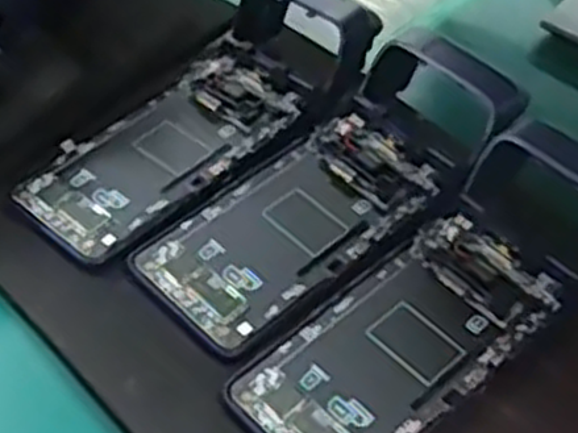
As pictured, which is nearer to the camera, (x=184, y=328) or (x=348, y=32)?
(x=184, y=328)

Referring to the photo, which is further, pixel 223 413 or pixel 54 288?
pixel 54 288

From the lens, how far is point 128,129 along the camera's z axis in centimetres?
54.2

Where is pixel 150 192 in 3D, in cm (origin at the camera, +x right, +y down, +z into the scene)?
(-7.2, -1.3, 50.3)

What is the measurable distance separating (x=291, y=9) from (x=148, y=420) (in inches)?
11.31

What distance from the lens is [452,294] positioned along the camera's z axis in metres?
0.455

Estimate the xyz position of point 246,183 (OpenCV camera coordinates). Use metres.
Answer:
(-0.022, -0.018, 0.506)

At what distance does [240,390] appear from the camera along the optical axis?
1.395 feet

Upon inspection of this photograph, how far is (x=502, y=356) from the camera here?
43.4 centimetres

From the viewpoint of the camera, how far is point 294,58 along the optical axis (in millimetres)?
615

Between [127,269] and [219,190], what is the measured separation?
66 millimetres

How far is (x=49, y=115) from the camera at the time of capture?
1.733 feet

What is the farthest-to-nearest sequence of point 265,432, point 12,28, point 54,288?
point 12,28 > point 54,288 > point 265,432

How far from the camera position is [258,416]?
0.417 metres

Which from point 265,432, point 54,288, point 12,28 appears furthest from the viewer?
point 12,28

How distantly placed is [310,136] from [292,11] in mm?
111

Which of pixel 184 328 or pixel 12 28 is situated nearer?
pixel 184 328

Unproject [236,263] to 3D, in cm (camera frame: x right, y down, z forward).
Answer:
(-2.5, 2.3, 46.8)

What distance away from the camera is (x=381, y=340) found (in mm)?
442

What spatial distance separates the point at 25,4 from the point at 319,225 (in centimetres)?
20.3

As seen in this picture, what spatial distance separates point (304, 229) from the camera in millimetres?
485

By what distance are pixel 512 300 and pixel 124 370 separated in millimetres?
186

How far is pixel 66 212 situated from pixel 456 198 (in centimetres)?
20.1
